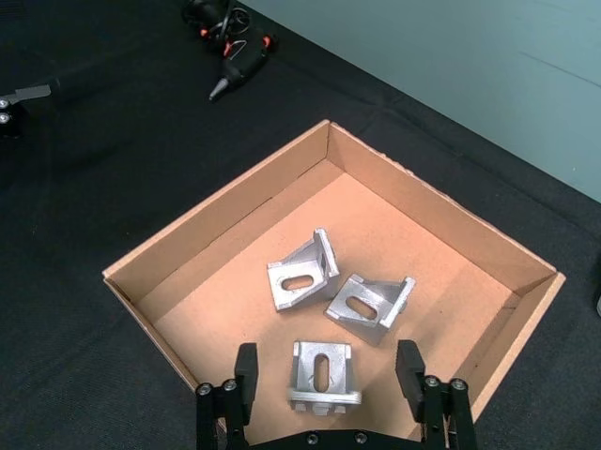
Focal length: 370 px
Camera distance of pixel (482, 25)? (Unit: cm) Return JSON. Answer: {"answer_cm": 55}
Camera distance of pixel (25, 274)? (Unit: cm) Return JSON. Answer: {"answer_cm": 26}
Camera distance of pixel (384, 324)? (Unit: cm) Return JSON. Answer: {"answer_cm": 20}
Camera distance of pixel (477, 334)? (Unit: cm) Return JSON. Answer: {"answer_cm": 24}
